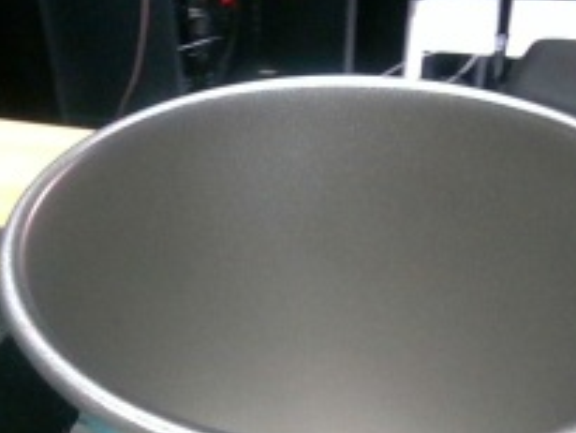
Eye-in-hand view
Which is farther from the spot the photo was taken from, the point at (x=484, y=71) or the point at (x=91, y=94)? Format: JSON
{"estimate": "point at (x=484, y=71)"}
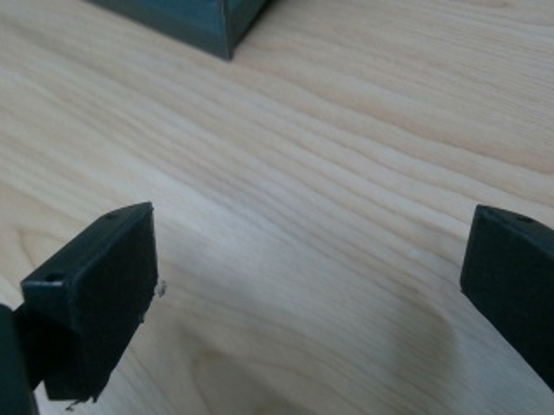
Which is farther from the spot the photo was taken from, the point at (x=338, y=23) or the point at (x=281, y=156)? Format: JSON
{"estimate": "point at (x=338, y=23)"}
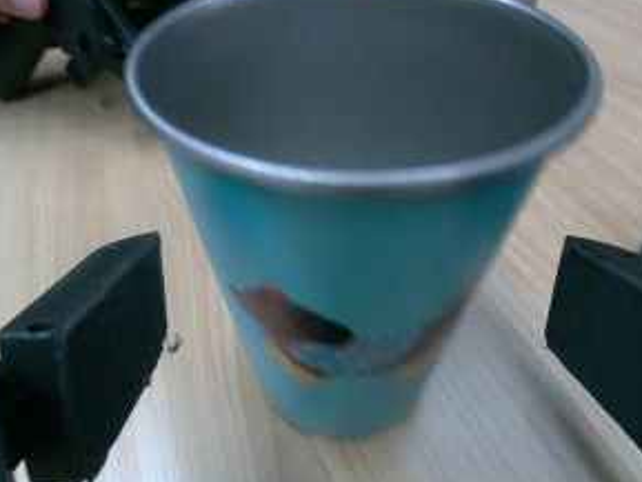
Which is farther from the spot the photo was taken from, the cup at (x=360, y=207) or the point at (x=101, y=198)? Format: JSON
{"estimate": "point at (x=101, y=198)"}
